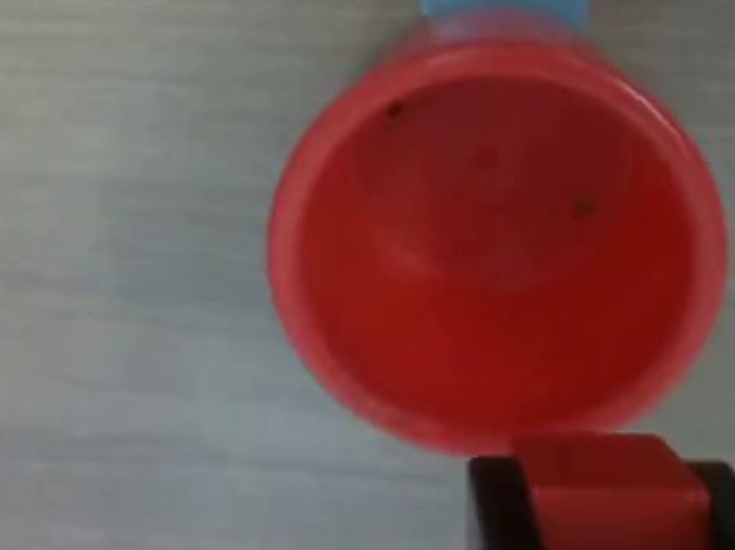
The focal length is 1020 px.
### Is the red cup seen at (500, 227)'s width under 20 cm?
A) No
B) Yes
B

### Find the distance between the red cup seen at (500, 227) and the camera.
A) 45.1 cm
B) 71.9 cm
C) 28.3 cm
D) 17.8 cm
C

